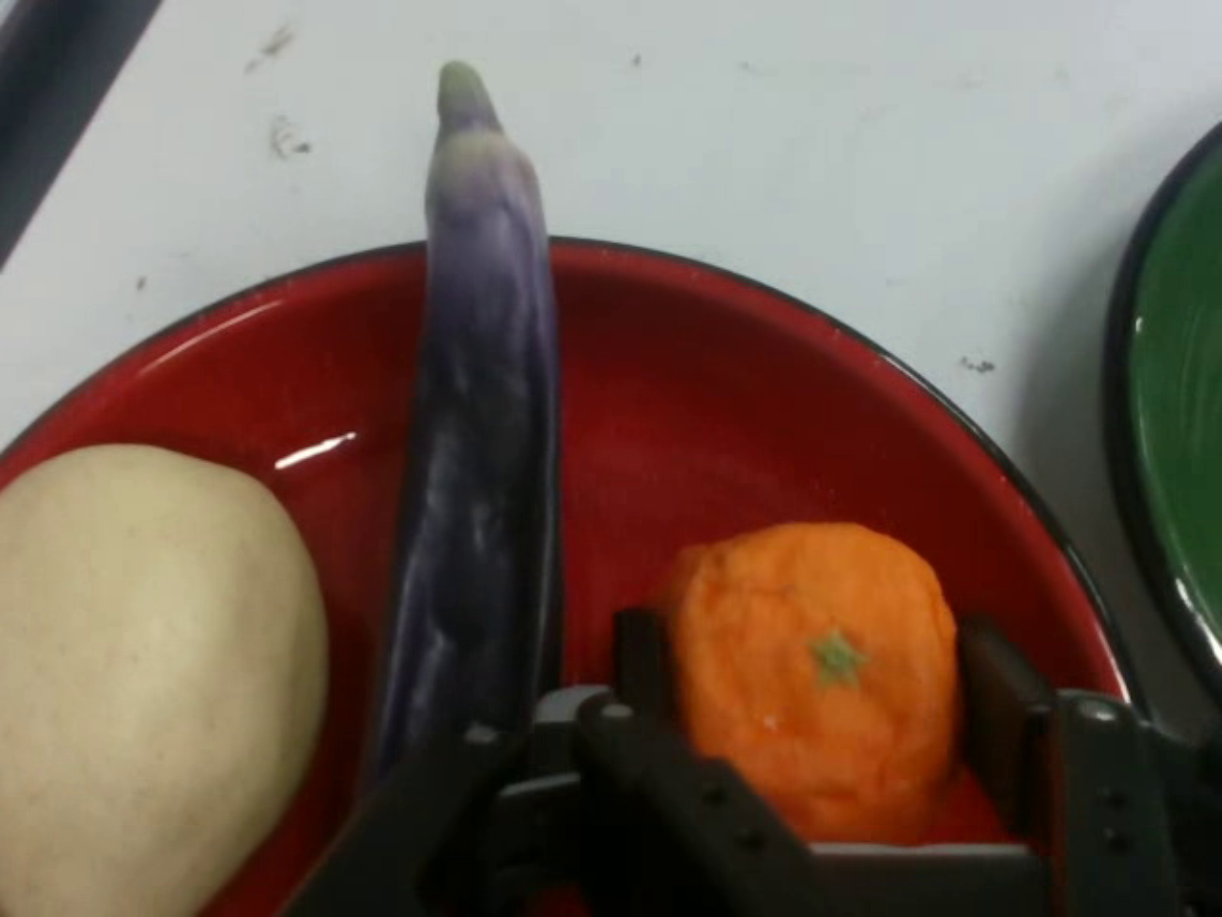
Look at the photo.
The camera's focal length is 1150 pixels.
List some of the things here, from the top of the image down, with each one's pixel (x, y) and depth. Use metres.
- green bowl: [1163, 346]; 0.240 m
- red bowl: [701, 404]; 0.255 m
- beige round potato: [163, 621]; 0.188 m
- purple eggplant: [472, 631]; 0.201 m

